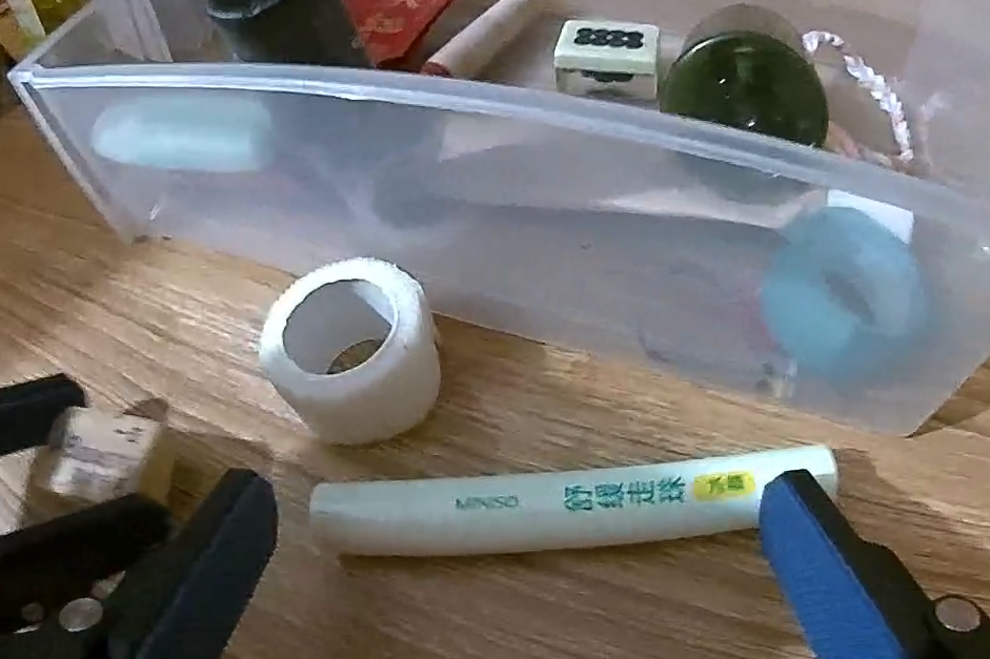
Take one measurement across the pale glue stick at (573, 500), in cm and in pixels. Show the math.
Actual span ≈ 1.5 cm
Opposite edges: (571, 471), (577, 548)
Apparent span = √((577 − 571)² + (548 − 471)²) = 77 px
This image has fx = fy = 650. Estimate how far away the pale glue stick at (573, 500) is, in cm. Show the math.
Distance = focal length × actual span / apparent span = 650 × 1.5 / 77 = 12.7 cm
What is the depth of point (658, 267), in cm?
11.5
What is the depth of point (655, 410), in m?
0.143
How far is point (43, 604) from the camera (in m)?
0.091
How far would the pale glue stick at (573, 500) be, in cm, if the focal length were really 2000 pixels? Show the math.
Distance = focal length × actual span / apparent span = 2000 × 1.5 / 77 = 39.0 cm
